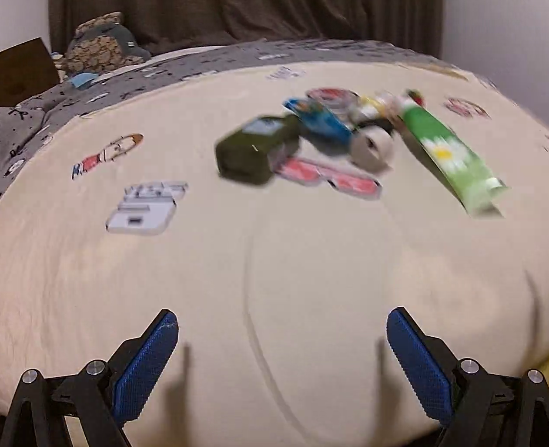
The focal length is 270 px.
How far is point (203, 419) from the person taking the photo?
0.332 feet

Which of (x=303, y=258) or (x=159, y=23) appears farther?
(x=159, y=23)

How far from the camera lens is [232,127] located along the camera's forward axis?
0.309 metres

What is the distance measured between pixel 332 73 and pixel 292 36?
1.099 metres

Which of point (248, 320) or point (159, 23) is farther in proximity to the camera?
point (159, 23)

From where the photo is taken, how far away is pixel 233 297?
0.144 meters

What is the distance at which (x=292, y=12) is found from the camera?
117.4 cm

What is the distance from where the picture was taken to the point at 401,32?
4.223 feet

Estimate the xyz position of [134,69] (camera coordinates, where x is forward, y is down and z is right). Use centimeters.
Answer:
(103.4, -76.4, -69.5)

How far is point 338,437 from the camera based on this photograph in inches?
3.60

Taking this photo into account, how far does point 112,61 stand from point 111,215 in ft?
5.135

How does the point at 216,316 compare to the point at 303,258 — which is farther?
the point at 303,258

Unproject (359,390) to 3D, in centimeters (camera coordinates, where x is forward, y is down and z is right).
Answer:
(10.7, 8.0, 4.1)

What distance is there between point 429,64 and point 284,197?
2.434ft

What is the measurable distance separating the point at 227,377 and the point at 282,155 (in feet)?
0.566

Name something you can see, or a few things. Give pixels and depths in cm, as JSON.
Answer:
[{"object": "blue carton", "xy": [321, 120], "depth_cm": 23.5}, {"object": "long green daisy tube", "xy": [449, 152], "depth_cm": 20.1}, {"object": "cream blanket", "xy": [283, 270], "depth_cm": 15.3}, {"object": "white tape roll", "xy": [373, 145], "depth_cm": 20.6}, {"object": "dark green box", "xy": [255, 148], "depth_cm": 19.8}]

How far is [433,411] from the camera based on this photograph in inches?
2.12

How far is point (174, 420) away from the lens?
100 millimetres
